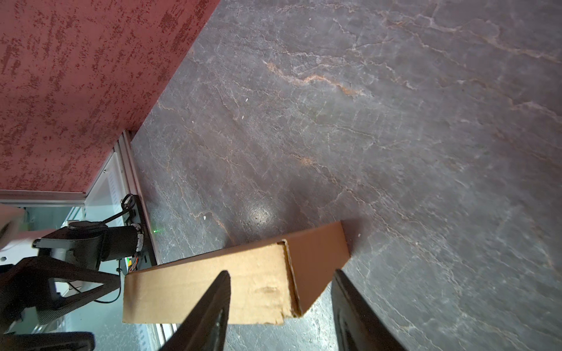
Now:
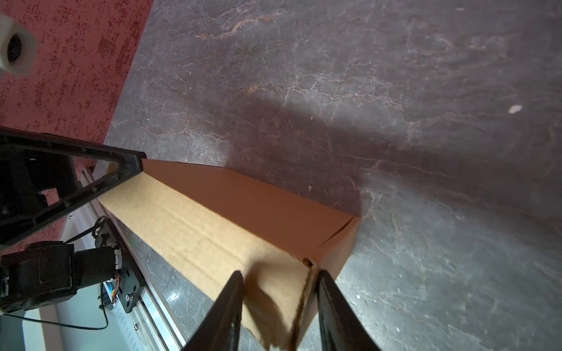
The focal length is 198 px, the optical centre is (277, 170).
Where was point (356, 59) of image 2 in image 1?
[431, 206]
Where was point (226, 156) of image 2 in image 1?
[260, 214]
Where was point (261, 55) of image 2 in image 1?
[328, 130]
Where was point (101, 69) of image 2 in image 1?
[159, 44]
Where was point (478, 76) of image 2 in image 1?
out of view
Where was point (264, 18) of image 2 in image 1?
[344, 89]
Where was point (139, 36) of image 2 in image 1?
[203, 16]
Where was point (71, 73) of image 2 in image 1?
[130, 44]
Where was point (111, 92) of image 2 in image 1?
[163, 67]
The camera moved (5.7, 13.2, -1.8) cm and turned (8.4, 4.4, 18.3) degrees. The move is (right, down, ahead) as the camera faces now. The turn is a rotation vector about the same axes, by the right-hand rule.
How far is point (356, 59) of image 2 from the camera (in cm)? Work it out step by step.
Same point in image 1: (431, 206)
Lens distortion: small, but non-square pixels can throw off triangulation
Depth ~ 22.3 cm
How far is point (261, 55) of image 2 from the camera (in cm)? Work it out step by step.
Same point in image 1: (328, 130)
Lens distortion: small, but non-square pixels can throw off triangulation
Depth ~ 29.0 cm
